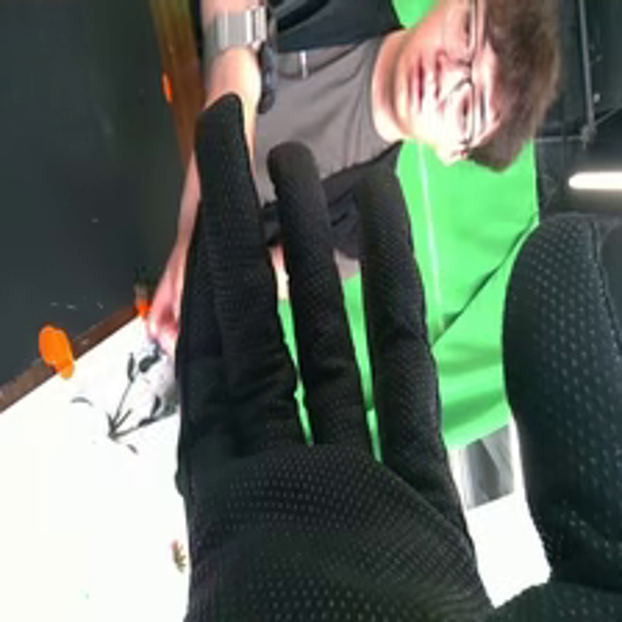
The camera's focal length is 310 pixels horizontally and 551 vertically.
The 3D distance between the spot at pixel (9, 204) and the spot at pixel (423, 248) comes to 55.7 inches.
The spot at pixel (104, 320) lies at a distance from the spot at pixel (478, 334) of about 60.1 inches.
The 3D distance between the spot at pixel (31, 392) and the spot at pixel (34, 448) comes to 0.7 inches.
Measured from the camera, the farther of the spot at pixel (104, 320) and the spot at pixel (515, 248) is the spot at pixel (515, 248).
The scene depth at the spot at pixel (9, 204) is 6.8 inches.
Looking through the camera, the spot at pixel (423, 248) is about 55.8 inches away.
